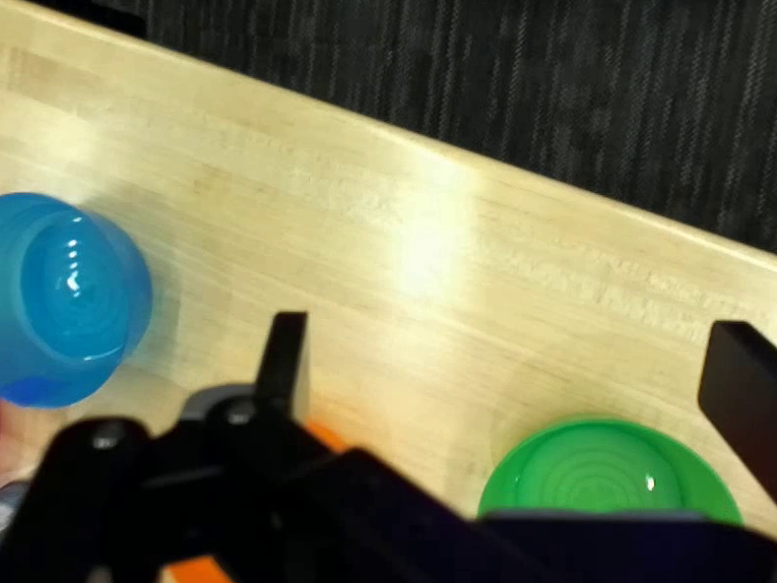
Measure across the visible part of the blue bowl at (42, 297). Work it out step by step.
Real size ≈ 11.6 cm
Opposite edges: (2, 398), (78, 209)
Apparent size = √((78 - 2)² + (398 - 209)²) = 204 px
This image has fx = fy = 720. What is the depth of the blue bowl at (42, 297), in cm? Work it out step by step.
Depth = focal length × real size / apparent size = 720 × 11.6 / 204 = 40.9 cm
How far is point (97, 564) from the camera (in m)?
0.081
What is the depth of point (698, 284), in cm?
36.2
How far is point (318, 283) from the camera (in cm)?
40.5
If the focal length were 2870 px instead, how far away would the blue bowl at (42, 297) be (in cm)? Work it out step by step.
Depth = focal length × real size / apparent size = 2870 × 11.6 / 204 = 163.2 cm
